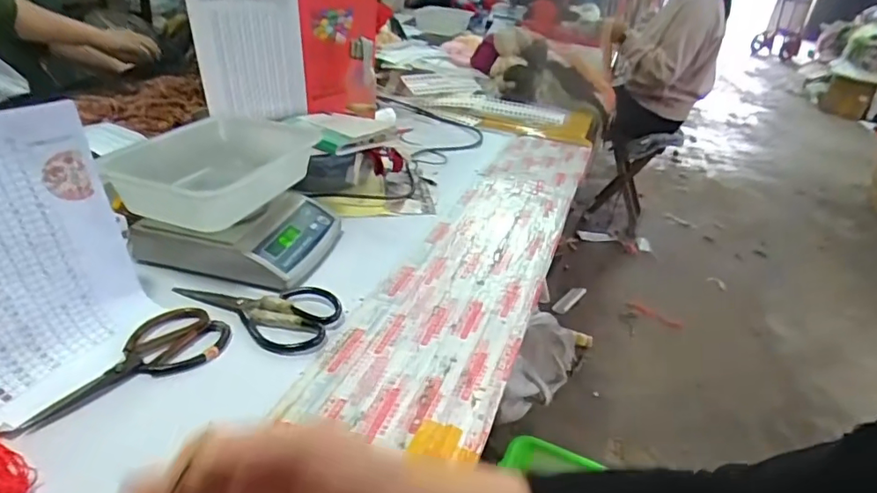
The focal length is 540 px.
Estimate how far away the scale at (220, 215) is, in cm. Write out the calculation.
Opposite edges: (130, 232), (342, 232)
Actual size parallel to the image plane ≈ 32.1 cm
Size in pixels = 342 - 130 = 212 px
Distance from the camera = focal length × actual size / size in pixels = 540 × 32.1 / 212 = 81.8 cm
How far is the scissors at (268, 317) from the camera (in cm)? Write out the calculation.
Opposite edges: (178, 294), (333, 293)
Actual size parallel to the image plane ≈ 19.1 cm
Size in pixels = √((333 - 178)² + (294 - 293)²) = 155 px
Distance from the camera = focal length × actual size / size in pixels = 540 × 19.1 / 155 = 66.5 cm
